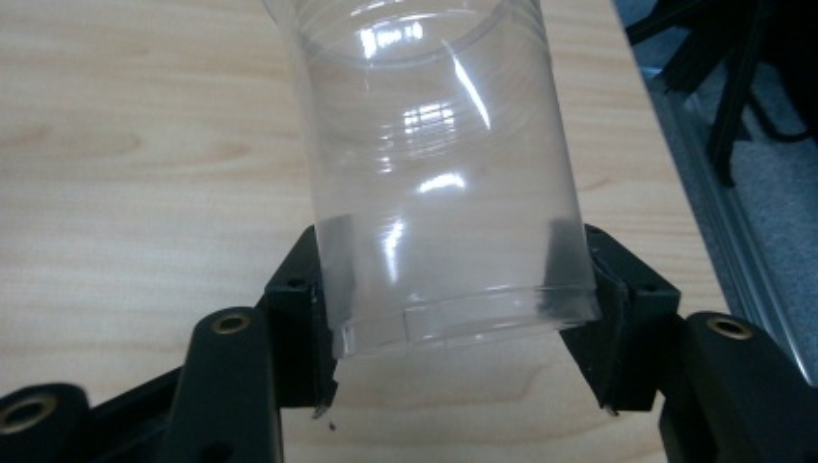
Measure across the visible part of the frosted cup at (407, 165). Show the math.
Real size ≈ 4.8 cm
Endpoints: (311, 184), (563, 135)
Apparent size = √((563 - 311)² + (184 - 135)²) = 257 px
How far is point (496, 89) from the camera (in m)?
0.074
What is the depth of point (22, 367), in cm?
14.4
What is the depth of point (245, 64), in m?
0.231
